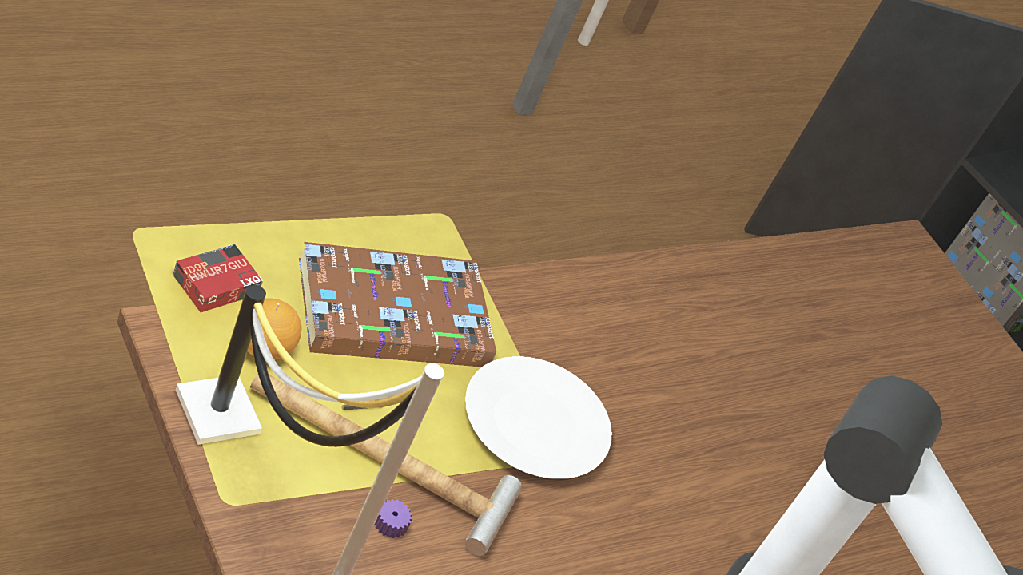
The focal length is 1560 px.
From the lens, the hammer seen at (411, 467) is about 5.9 ft away.
From the lens, point (261, 215) is about 9.6 ft away.
From the lens, the gear seen at (393, 519) is about 5.7 ft away.
From the lens, the plate seen at (538, 417) is about 6.4 ft away.
From the lens, point (827, 539) is about 5.1 ft away.
